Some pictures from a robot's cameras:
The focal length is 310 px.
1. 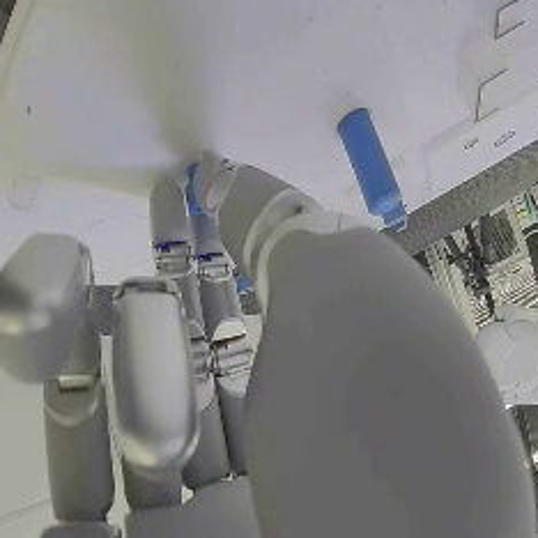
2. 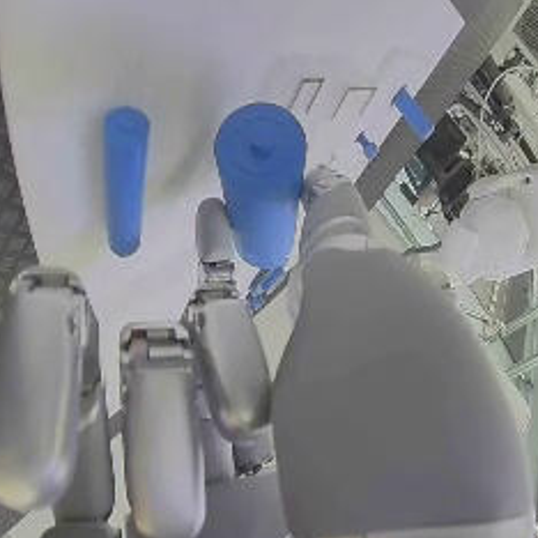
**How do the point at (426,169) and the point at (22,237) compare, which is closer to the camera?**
the point at (22,237)

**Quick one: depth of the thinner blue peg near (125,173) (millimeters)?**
92mm

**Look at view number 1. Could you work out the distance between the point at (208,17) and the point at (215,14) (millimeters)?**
2mm

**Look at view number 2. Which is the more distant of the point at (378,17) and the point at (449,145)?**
the point at (449,145)

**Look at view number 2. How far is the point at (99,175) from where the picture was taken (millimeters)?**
104mm

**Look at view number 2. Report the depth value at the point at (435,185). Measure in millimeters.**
1725mm

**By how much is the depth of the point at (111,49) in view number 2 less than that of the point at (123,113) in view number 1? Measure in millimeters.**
23mm

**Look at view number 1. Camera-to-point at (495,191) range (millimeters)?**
409mm

